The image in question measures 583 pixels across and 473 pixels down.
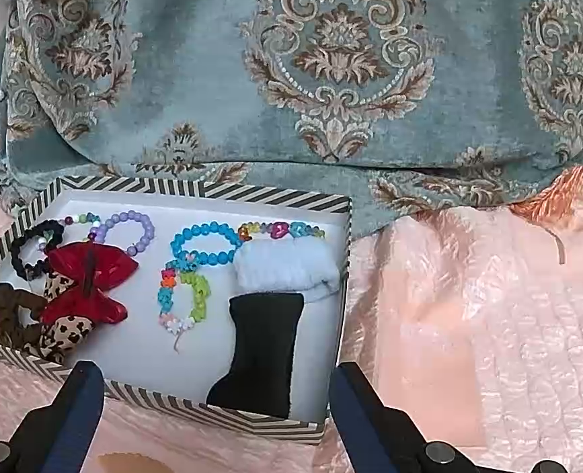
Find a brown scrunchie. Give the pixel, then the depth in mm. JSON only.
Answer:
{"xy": [12, 315], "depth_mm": 285}

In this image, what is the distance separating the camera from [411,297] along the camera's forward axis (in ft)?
1.120

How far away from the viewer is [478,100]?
0.403 metres

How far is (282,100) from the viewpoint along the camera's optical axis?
427mm

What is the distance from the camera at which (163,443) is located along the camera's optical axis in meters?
0.240

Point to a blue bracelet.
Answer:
[204, 241]

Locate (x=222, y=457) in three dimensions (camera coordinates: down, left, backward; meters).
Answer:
(0.141, 0.040, -0.235)

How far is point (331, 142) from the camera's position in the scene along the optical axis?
1.443 feet

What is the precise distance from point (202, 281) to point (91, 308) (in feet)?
0.322

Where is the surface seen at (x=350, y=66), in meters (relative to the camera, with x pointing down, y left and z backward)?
(-0.181, -0.069, -0.418)

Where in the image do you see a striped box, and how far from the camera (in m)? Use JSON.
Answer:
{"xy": [140, 396], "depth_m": 0.238}

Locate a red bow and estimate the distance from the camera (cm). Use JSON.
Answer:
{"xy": [89, 281], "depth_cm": 31.1}

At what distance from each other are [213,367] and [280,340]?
0.063 m

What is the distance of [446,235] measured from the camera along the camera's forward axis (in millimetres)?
400

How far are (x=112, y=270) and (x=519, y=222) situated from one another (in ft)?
1.364

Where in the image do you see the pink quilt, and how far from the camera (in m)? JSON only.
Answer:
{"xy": [476, 359], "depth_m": 0.299}

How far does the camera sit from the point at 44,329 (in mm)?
279

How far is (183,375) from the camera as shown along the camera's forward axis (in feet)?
0.921

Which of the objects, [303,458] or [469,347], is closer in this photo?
[303,458]

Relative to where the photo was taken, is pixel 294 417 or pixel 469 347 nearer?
pixel 294 417

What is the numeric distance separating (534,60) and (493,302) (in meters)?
0.292

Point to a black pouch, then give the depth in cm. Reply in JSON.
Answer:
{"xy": [261, 355], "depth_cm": 25.6}

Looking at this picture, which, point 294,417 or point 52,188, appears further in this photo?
point 52,188
